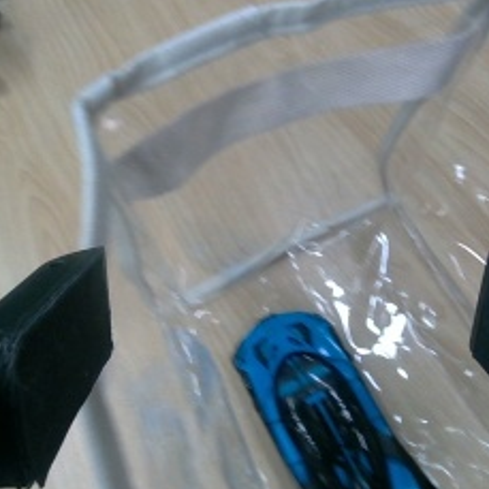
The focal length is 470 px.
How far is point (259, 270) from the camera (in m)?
0.34
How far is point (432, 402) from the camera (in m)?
0.29
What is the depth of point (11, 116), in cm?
43.2
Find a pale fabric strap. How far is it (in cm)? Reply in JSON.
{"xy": [295, 103], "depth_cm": 22.6}
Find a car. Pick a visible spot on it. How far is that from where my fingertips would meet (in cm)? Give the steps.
Where the fingertips would meet: at (281, 280), depth ~ 11.2 cm
Car: at (327, 408), depth ~ 27.0 cm
Ahead = object depth - fingertip depth = 27.0 - 11.2 = 15.8 cm
Right of the fingertips ~ 4.0 cm
Down from the fingertips ~ 8.4 cm
Straight-line distance = sqrt(ahead**2 + right**2 + down**2) = sqrt(15.8**2 + 4.0**2 + 8.4**2) = 18.3 cm
